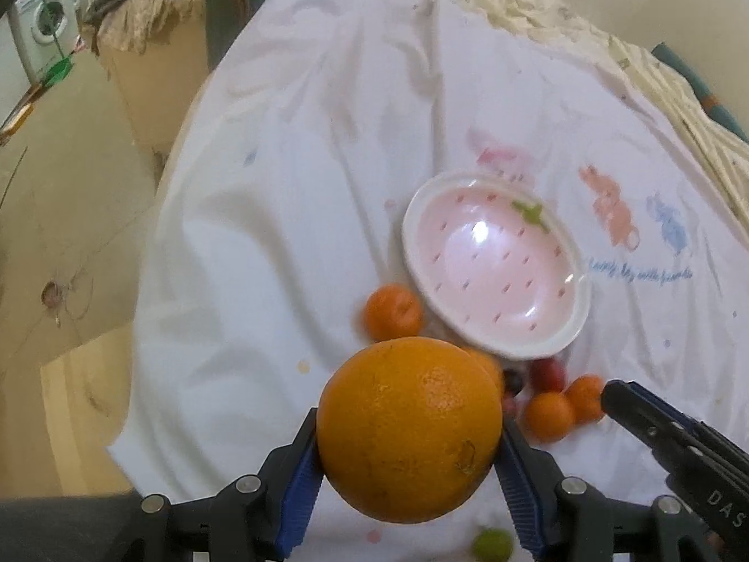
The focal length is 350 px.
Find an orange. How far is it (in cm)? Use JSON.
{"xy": [409, 415], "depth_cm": 9.0}
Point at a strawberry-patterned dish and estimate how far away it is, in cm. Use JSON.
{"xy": [493, 260], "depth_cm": 32.5}
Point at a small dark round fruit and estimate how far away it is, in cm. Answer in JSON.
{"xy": [515, 382], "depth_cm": 27.4}
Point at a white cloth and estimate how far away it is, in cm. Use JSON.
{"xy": [359, 86], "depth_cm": 32.9}
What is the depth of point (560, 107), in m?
0.45
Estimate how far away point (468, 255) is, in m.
0.32
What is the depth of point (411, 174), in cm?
31.5
